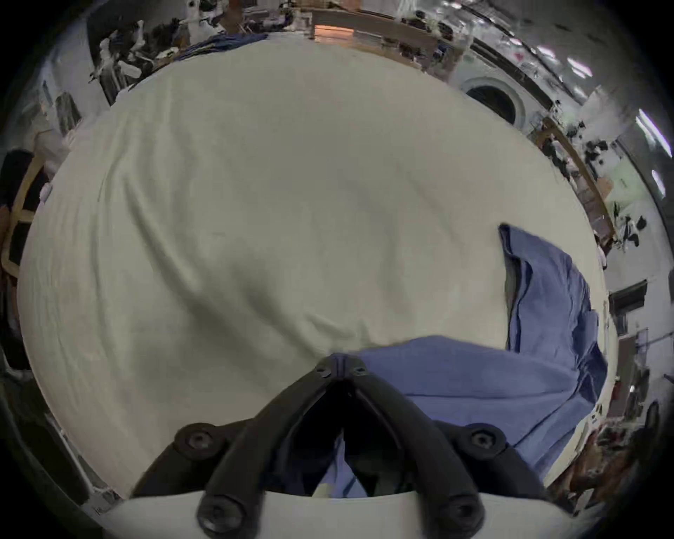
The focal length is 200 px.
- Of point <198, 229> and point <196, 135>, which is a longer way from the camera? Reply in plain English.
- Point <196, 135>, I'd say.
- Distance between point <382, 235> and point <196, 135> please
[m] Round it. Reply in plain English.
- Roughly 0.21 m.
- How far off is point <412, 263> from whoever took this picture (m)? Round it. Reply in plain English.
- Looks like 0.14 m.
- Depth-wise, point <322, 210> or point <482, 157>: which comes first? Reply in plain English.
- It looks like point <322, 210> is nearer.
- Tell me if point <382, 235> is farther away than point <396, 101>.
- No.
